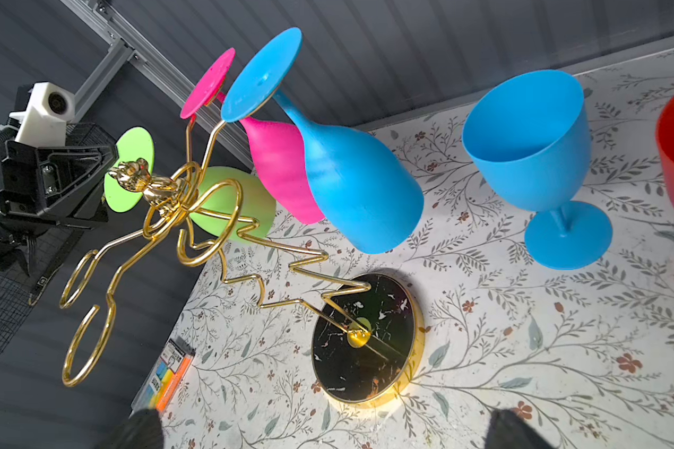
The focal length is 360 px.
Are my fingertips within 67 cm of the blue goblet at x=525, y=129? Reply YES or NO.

YES

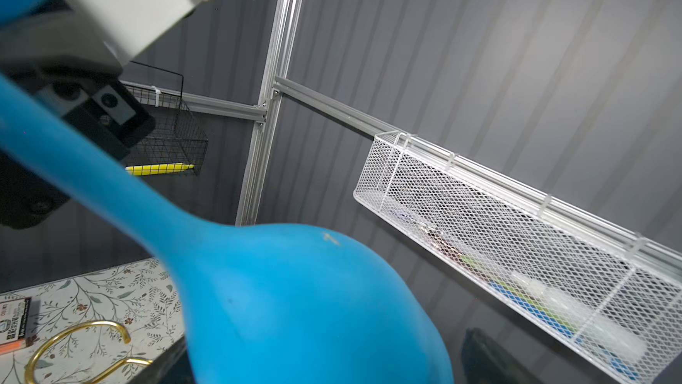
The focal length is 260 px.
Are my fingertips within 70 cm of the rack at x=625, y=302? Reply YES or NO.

YES

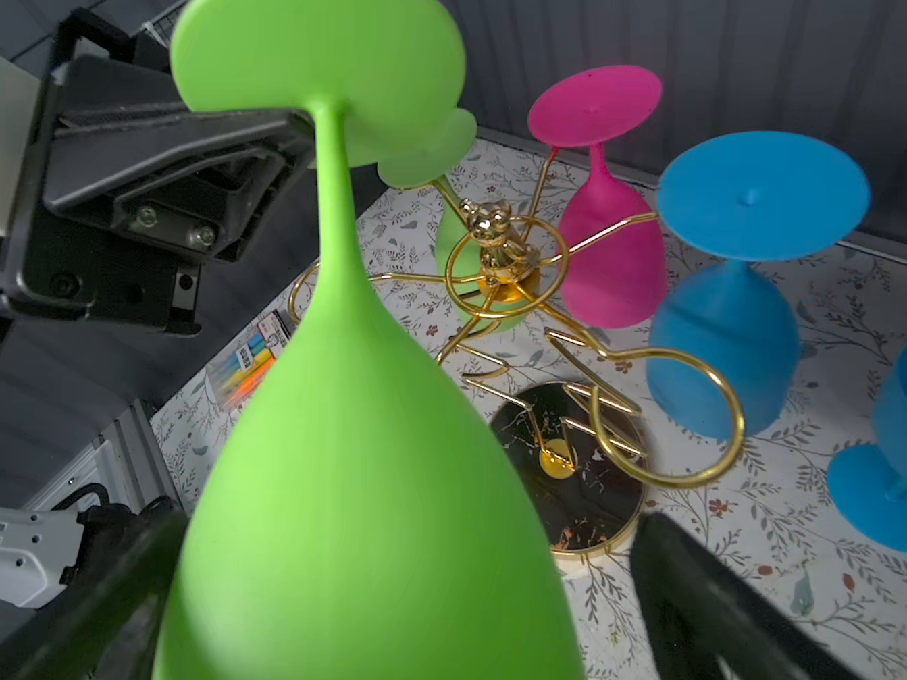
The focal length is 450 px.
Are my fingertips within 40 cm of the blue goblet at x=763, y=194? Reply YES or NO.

YES

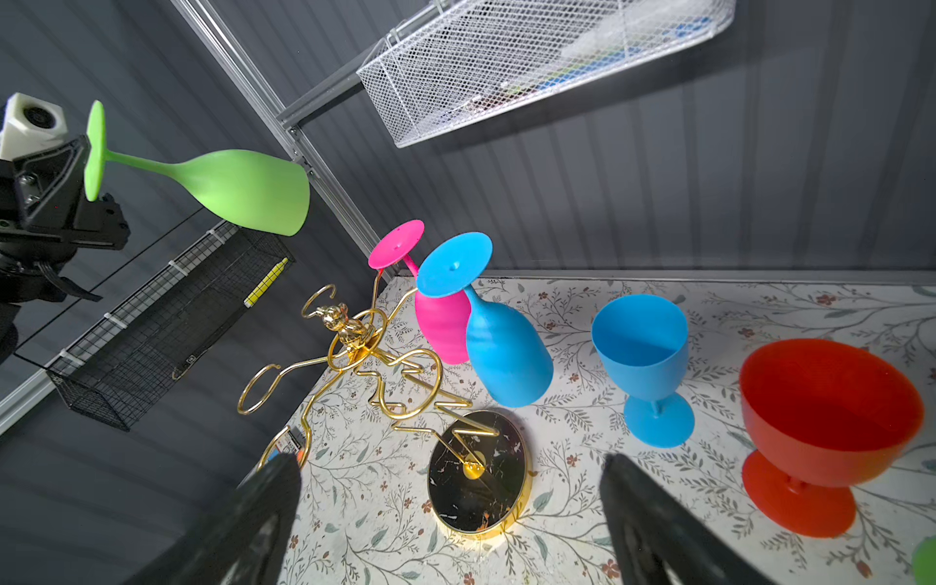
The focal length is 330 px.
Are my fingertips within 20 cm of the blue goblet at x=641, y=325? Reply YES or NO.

NO

